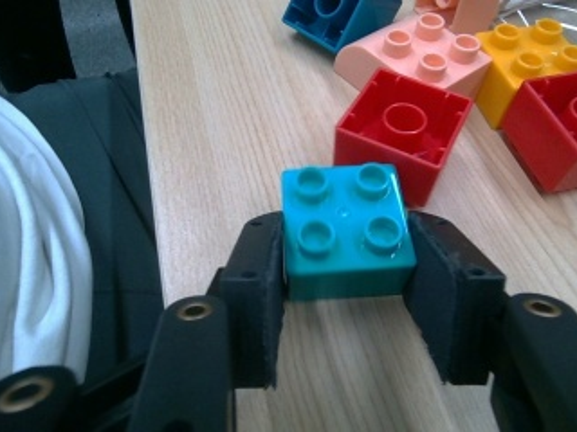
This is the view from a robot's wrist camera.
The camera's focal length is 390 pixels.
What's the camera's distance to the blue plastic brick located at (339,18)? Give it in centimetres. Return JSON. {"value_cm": 15.4}
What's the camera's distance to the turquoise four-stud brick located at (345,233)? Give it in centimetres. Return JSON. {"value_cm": 8.5}
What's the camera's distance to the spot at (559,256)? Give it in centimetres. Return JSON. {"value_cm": 11.0}
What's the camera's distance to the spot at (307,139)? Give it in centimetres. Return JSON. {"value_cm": 14.0}
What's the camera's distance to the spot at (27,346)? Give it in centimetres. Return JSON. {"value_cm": 15.1}
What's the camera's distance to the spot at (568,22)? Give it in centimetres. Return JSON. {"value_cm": 17.0}
